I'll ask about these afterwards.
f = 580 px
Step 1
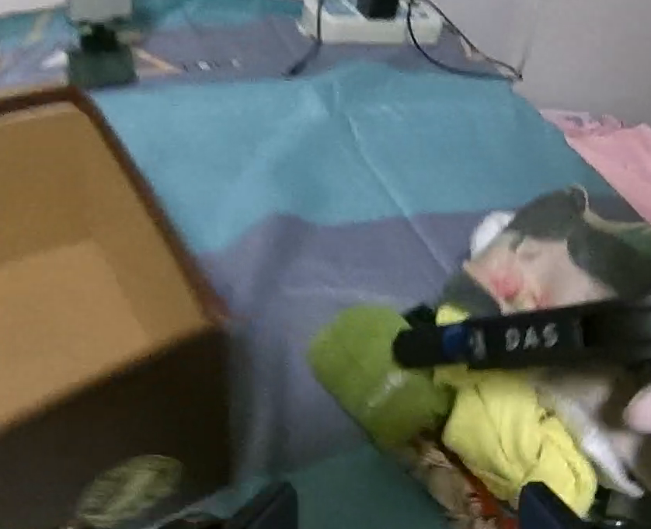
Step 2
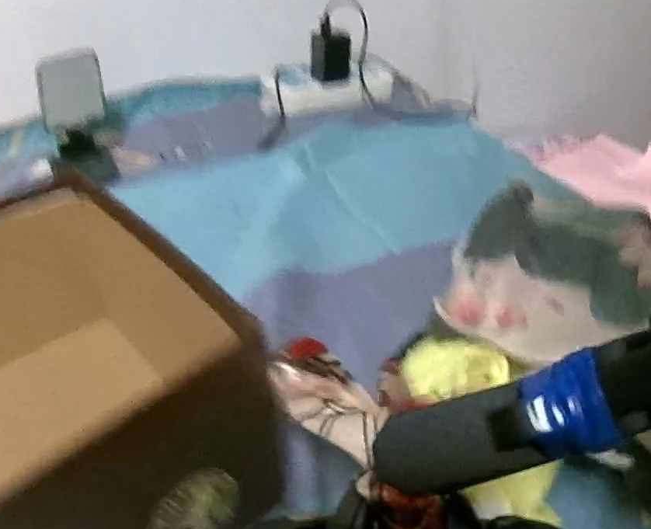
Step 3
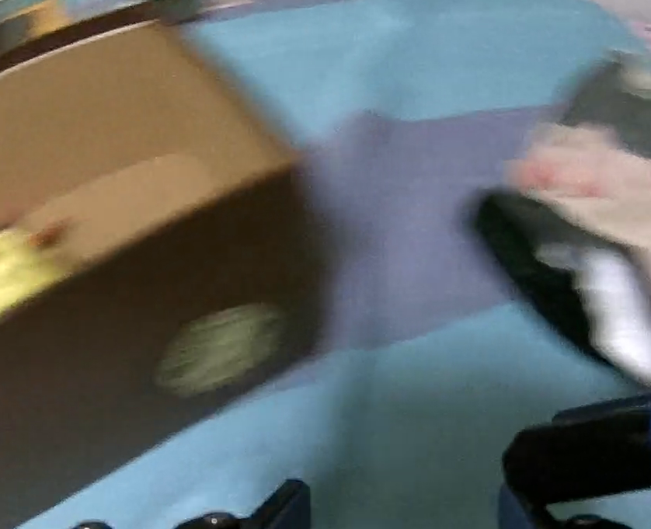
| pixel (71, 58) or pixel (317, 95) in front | Pixel (71, 58). |
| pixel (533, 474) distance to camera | 12 centimetres. |
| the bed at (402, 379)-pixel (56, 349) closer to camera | Pixel (56, 349). |
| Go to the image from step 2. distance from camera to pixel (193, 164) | 58 centimetres. |
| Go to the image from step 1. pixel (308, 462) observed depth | 26 centimetres. |
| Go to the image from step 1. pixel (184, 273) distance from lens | 20 centimetres. |
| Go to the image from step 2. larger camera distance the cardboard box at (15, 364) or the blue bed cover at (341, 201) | The blue bed cover. |
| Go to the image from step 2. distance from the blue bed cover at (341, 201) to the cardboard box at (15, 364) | 30 centimetres. |
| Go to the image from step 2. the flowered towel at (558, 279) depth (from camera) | 29 centimetres. |
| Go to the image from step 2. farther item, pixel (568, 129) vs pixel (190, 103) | Pixel (568, 129). |
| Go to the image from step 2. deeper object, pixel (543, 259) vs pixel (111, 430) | Pixel (543, 259). |
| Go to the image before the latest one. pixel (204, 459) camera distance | 21 centimetres. |
